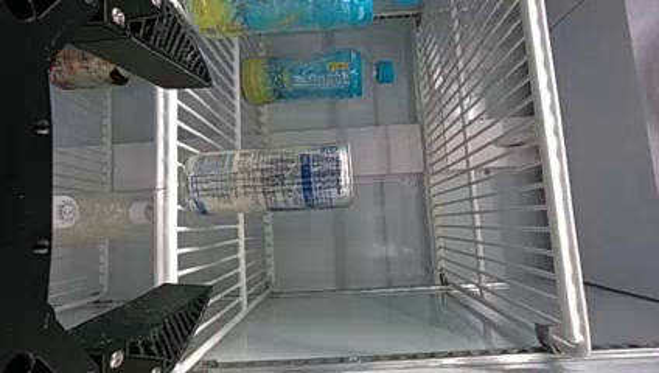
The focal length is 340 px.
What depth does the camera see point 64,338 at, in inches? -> 3.4 inches
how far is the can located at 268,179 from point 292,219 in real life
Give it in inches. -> 12.9 inches
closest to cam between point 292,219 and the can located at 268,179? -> The can located at 268,179
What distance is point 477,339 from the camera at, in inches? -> 11.8 inches
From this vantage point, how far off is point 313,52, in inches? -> 24.3 inches
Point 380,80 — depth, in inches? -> 18.2 inches
